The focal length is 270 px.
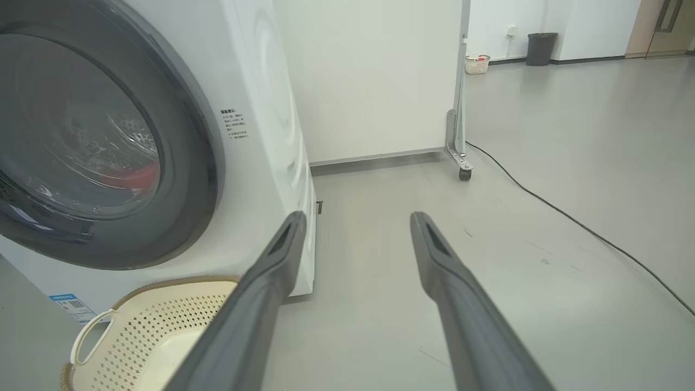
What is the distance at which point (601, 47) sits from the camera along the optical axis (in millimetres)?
2217

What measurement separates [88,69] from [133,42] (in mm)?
108

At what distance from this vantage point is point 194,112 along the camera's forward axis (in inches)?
13.23

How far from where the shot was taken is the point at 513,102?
1704 millimetres

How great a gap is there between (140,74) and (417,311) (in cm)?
62.4

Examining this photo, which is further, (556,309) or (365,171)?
(365,171)

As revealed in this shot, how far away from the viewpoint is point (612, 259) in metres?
0.640

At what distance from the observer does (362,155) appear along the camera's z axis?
108.0cm

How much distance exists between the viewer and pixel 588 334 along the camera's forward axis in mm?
501

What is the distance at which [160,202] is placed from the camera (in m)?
0.427

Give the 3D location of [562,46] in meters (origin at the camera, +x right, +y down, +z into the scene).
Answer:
(1.881, -1.464, 2.230)

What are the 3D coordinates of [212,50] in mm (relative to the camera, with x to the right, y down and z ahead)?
(-169, -207, 332)

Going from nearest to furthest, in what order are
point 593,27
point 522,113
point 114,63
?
point 114,63
point 522,113
point 593,27

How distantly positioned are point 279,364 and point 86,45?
1.891 feet

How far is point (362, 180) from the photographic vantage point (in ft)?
3.600

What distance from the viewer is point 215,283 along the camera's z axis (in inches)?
21.44

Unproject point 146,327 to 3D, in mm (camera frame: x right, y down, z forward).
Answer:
(-415, 235, 544)

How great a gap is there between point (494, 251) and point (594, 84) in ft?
6.768

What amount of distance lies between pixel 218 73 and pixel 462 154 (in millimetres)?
975

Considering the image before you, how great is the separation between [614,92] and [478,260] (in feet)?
6.414

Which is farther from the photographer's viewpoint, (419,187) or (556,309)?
(419,187)

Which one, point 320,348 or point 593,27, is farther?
point 593,27

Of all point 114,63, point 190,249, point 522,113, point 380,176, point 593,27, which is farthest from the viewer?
point 593,27
